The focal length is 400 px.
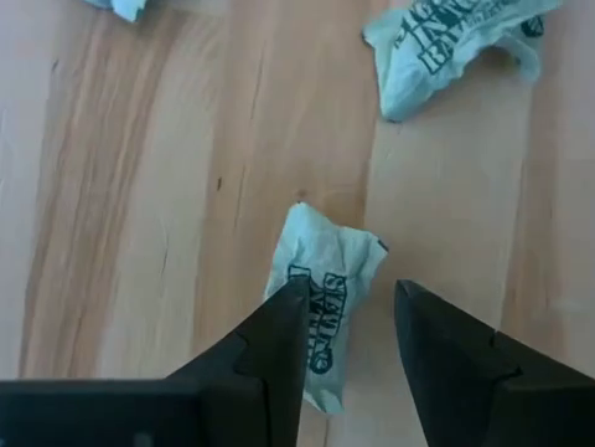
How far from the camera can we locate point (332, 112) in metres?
0.109

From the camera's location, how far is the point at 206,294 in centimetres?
11.0

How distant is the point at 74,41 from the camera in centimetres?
10.6

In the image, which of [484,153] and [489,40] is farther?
[484,153]

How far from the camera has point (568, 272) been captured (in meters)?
0.113

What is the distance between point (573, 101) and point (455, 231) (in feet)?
0.166

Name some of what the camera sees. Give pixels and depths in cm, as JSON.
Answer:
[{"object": "crumpled green sachet", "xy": [322, 298], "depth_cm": 10.1}]

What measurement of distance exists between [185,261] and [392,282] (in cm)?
5.7

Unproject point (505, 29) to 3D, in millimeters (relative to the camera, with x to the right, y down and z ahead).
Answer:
(44, -41, 83)

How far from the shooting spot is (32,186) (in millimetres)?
108

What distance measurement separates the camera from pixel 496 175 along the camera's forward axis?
0.364 feet

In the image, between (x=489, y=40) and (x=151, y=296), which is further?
(x=151, y=296)

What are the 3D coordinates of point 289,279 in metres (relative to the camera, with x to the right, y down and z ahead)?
(-0.002, 0.014, 0.103)

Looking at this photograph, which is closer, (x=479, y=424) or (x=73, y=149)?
(x=479, y=424)

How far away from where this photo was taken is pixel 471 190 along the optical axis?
0.364ft

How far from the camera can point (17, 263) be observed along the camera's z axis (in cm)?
10.8

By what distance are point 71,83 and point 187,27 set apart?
0.110 feet
